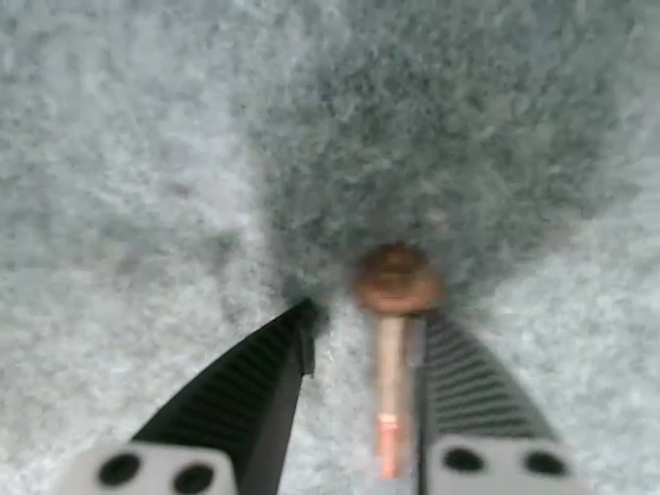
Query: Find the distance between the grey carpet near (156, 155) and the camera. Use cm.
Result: 10.2 cm
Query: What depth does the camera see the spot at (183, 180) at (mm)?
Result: 105 mm
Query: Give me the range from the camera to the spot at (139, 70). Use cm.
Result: 9.6 cm
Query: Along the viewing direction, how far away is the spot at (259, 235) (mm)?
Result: 110 mm
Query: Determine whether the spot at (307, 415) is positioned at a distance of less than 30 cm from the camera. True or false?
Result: true
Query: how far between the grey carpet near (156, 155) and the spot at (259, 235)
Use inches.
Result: 1.1 in
